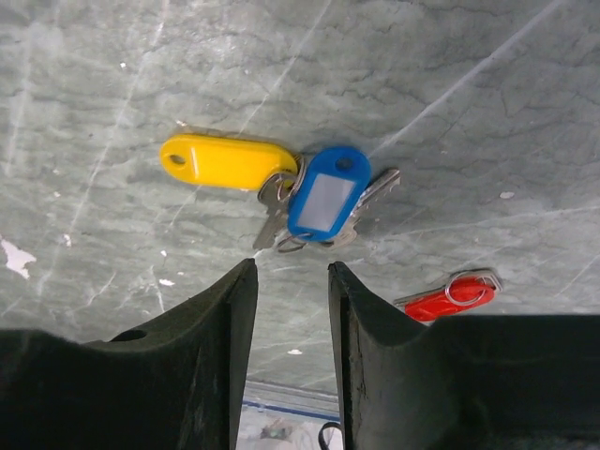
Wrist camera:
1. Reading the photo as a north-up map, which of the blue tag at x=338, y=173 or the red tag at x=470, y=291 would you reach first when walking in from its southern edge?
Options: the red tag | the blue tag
the red tag
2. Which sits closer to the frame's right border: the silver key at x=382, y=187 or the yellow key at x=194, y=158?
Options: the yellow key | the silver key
the silver key
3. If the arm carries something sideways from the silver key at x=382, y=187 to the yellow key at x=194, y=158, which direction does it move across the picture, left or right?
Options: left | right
left
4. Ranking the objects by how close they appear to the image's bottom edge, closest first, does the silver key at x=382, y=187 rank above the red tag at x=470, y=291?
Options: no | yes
no
